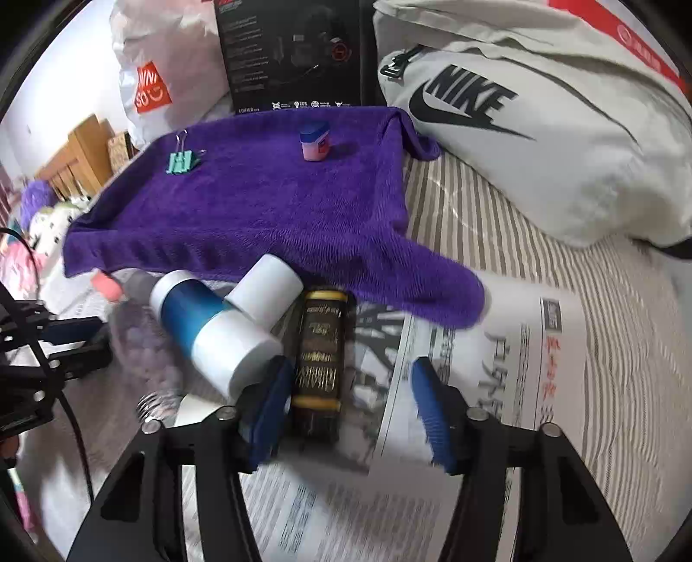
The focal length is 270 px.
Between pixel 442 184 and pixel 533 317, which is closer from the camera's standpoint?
pixel 533 317

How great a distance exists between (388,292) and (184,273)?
11.1 centimetres

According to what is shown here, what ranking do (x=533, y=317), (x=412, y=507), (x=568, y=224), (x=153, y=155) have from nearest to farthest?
1. (x=412, y=507)
2. (x=533, y=317)
3. (x=568, y=224)
4. (x=153, y=155)

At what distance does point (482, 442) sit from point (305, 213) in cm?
17.3

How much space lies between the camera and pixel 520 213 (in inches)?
7.59

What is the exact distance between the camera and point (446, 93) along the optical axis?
0.18 metres

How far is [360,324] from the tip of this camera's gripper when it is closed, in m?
0.02

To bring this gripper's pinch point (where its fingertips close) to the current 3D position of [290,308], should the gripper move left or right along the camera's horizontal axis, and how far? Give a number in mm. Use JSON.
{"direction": "left", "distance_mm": 35}

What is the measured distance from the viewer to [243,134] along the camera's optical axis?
258 millimetres

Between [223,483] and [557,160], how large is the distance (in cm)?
24.1

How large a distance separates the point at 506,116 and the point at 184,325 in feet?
0.83

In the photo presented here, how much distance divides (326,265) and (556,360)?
135 millimetres

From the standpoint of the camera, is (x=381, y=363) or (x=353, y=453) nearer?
(x=353, y=453)

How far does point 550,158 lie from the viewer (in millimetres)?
133

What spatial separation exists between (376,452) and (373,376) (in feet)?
0.12

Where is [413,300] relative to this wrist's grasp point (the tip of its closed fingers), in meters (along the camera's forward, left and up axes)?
(0.002, -0.030, 0.033)

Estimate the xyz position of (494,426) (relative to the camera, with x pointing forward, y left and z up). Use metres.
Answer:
(0.067, -0.044, -0.041)

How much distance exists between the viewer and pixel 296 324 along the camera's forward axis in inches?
5.49

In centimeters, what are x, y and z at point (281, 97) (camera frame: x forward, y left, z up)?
(29.8, 10.2, 28.6)

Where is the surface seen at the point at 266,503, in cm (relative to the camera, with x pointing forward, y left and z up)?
(8.8, 3.9, -9.4)

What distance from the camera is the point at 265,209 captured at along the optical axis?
0.19 m

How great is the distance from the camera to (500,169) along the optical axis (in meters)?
0.18

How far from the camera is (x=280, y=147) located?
0.25m

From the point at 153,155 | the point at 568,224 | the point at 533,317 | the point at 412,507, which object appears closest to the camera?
the point at 412,507

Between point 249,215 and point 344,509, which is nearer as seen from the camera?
point 344,509

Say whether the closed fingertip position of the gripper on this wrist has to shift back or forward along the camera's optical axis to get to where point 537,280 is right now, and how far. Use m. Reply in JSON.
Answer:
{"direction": "forward", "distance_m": 0.023}

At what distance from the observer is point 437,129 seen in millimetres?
217
